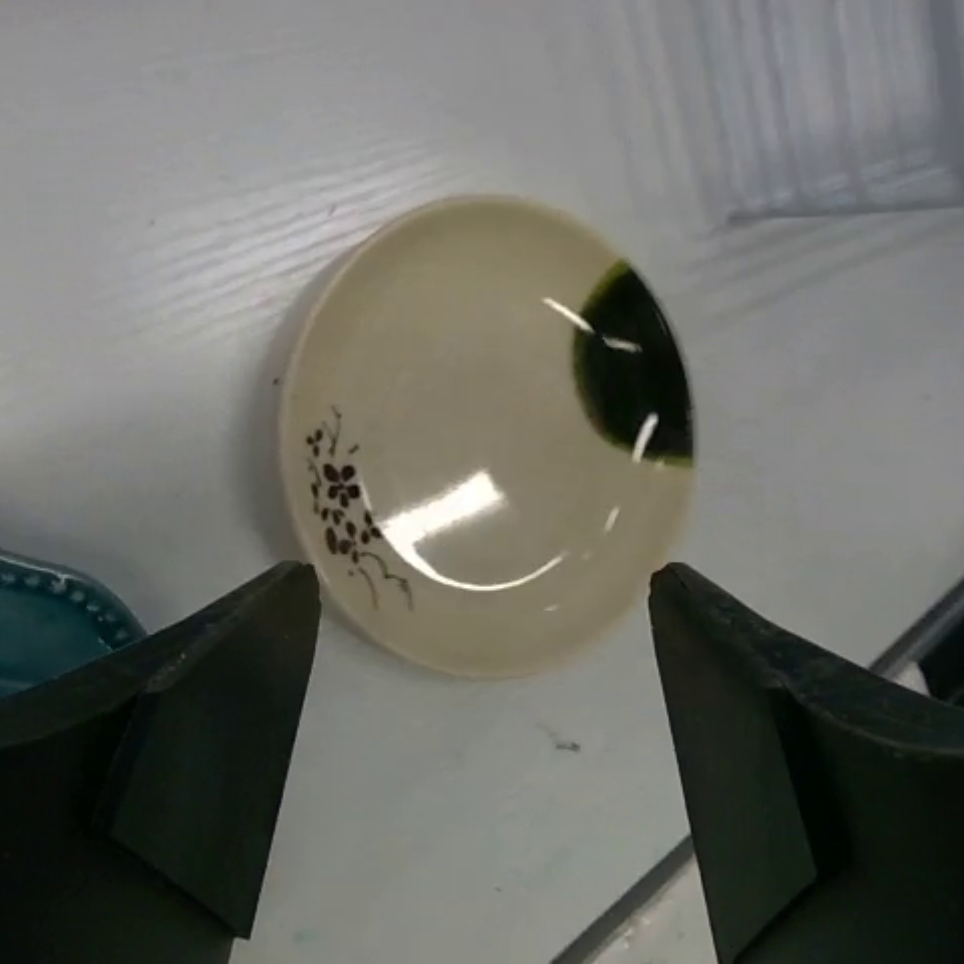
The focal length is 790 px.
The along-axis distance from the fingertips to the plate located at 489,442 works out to 9.6 centimetres.
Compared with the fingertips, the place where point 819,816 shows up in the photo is lower.
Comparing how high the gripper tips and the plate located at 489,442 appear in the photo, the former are lower.
